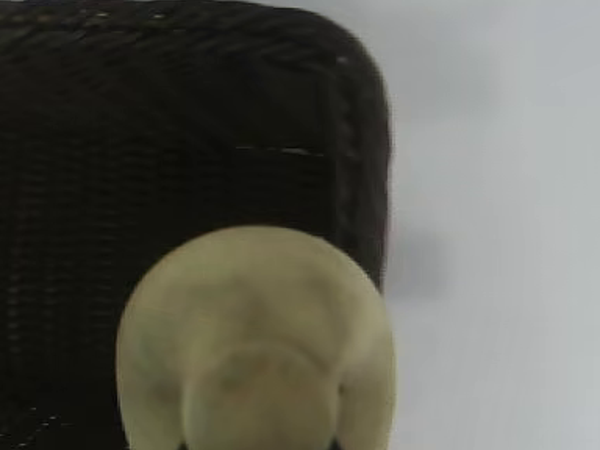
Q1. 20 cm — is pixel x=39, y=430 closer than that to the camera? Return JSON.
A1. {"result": false}

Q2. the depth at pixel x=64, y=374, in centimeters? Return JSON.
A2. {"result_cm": 35.0}

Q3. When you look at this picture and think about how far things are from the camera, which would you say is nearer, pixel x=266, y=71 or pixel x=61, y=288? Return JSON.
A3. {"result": "pixel x=266, y=71"}

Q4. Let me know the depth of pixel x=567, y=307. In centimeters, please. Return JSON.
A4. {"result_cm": 29.3}

